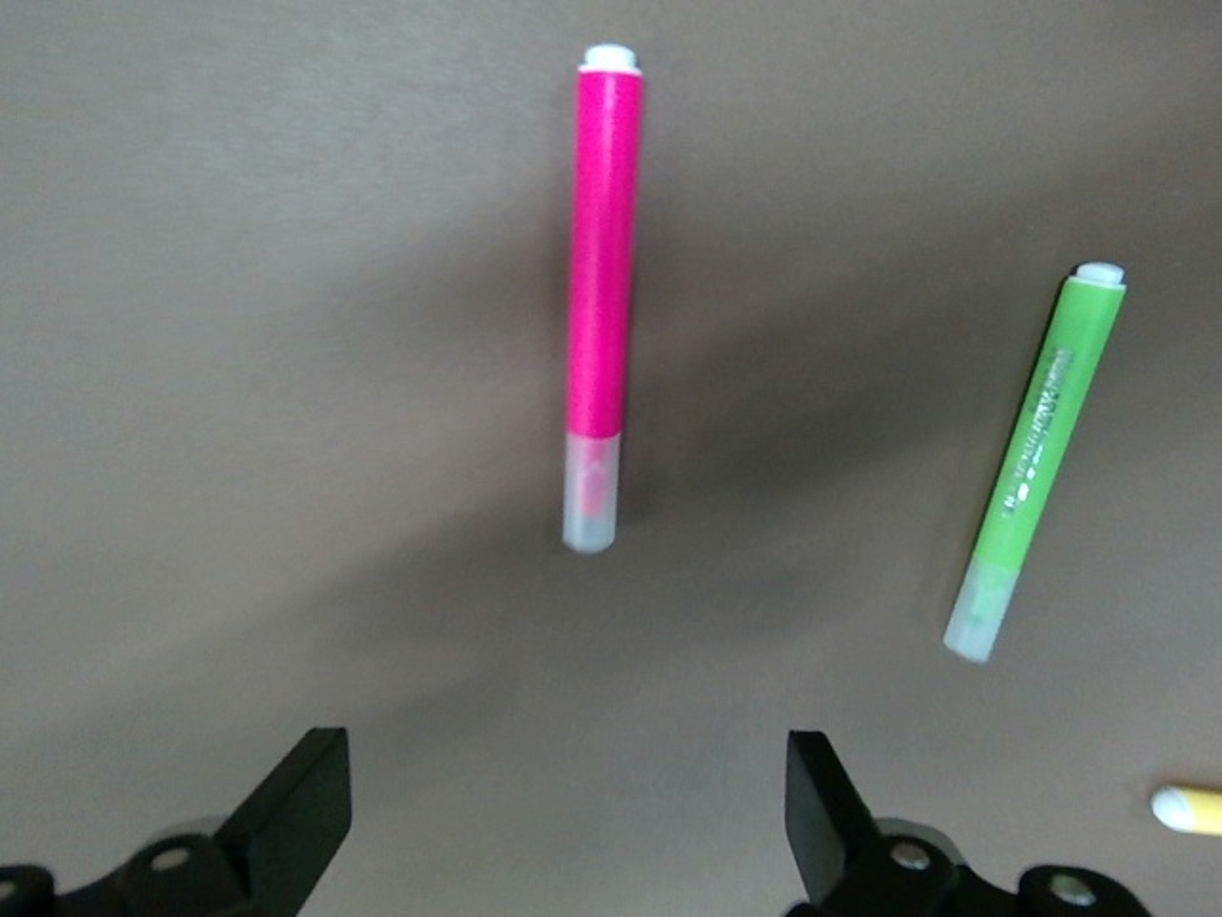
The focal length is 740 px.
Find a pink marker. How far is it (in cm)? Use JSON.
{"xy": [608, 77], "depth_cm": 17.2}
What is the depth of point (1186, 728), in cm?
29.4
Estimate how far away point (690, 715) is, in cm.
26.2
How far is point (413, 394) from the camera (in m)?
0.207
